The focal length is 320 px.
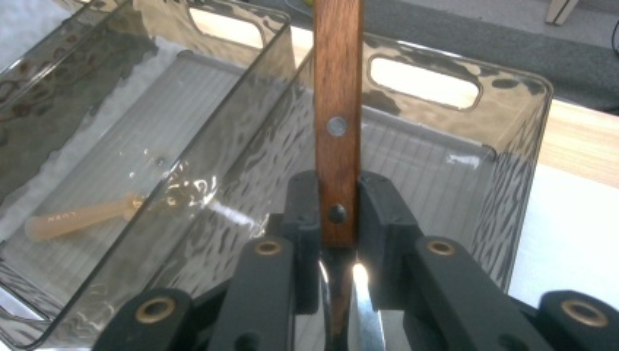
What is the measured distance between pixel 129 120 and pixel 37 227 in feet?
0.394

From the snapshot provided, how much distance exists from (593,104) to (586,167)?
1091 mm

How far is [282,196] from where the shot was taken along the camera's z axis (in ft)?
0.848

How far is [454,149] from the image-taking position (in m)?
0.266

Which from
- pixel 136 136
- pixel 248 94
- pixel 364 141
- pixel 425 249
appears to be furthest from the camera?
pixel 136 136

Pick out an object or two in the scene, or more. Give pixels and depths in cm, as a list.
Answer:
- small pale wooden spoon [81, 215]: 25.0 cm
- wooden-handled utensil [337, 88]: 8.1 cm

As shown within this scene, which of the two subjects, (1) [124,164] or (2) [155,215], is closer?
(2) [155,215]

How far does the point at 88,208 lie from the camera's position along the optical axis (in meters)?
0.253

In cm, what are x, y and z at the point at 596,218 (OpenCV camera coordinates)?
(21.2, 3.2, 23.2)

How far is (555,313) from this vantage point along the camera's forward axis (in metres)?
0.054

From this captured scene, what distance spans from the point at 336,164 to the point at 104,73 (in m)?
0.299

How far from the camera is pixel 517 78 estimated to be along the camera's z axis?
0.663 ft

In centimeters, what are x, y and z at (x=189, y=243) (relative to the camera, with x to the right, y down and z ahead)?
(-6.6, 3.7, 17.3)

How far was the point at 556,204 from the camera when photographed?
0.240 metres

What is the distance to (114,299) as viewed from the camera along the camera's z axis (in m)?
0.182

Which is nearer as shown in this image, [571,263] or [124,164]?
[571,263]

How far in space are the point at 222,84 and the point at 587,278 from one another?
340 mm

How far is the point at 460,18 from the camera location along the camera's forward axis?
132.4 centimetres
